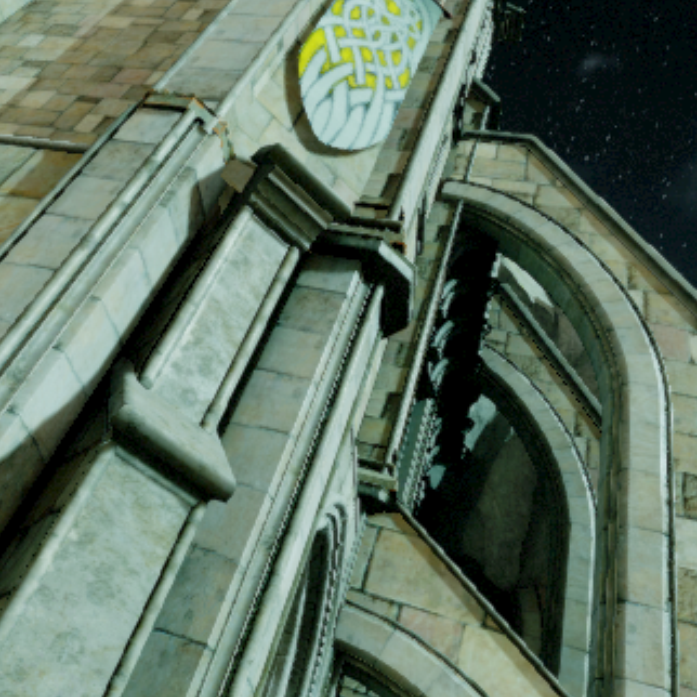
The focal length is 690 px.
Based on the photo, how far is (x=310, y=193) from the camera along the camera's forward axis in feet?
17.7

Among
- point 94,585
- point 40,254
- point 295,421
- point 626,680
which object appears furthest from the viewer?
point 626,680

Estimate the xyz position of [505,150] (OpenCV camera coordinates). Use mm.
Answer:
(3161, -4092, 14450)

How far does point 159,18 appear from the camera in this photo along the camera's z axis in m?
8.17

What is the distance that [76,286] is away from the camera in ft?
13.9

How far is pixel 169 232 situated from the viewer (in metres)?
4.99

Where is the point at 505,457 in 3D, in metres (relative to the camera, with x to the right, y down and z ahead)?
(4.21, 2.97, 19.56)

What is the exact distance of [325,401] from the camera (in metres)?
5.19

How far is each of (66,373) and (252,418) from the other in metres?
1.37

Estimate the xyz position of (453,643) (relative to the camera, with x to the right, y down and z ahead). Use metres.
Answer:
(1.15, 3.34, 8.10)

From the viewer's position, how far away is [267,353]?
5.31 m

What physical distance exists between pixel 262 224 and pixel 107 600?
3.07 metres

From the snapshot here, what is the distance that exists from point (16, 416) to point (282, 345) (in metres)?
2.16

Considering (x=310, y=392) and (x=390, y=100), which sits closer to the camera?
(x=310, y=392)

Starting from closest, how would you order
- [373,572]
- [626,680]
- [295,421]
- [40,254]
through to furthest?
[40,254] < [295,421] < [626,680] < [373,572]

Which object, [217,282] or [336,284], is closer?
[217,282]

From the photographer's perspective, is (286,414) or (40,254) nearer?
(40,254)

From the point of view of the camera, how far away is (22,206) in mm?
4871

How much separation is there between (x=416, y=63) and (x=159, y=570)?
22.2ft

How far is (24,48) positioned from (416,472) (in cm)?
1054

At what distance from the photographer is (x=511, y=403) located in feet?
51.0

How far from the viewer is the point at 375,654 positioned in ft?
26.2

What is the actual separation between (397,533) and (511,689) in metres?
2.13
